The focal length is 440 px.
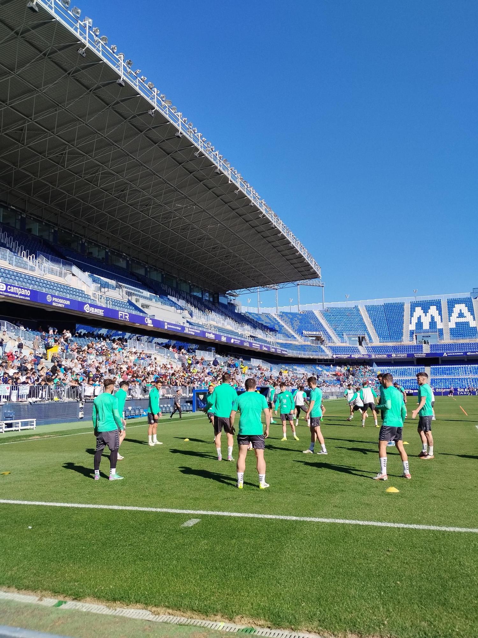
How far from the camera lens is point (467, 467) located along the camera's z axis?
946cm

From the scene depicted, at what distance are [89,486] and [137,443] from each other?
6.72 metres

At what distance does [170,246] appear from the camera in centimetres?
4684

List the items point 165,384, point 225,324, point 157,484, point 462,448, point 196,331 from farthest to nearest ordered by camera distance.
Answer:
point 225,324, point 196,331, point 165,384, point 462,448, point 157,484

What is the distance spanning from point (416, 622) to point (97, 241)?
143ft

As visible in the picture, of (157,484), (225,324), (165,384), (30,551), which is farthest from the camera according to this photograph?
(225,324)

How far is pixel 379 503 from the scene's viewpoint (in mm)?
6539

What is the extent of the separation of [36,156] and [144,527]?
1165 inches

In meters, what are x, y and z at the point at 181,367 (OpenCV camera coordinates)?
(-4.91, 4.17, 37.94)

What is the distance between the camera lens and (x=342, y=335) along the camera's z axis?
77.4 m

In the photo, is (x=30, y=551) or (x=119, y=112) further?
(x=119, y=112)

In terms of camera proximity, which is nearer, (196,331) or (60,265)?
(60,265)

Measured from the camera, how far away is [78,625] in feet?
11.2

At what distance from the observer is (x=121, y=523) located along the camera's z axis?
5.78m

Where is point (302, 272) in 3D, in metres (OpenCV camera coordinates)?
(8.20, -5.98, 57.38)

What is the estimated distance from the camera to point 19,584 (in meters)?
4.07

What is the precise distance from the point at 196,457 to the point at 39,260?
25954 mm

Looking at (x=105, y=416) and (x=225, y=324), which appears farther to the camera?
(x=225, y=324)

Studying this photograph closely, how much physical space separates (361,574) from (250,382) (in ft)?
12.5

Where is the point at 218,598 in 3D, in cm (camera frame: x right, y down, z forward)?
(-17, 232, 369)

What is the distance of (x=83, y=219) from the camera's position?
38.8 meters

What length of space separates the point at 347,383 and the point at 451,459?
52.9 meters

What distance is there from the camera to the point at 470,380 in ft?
211
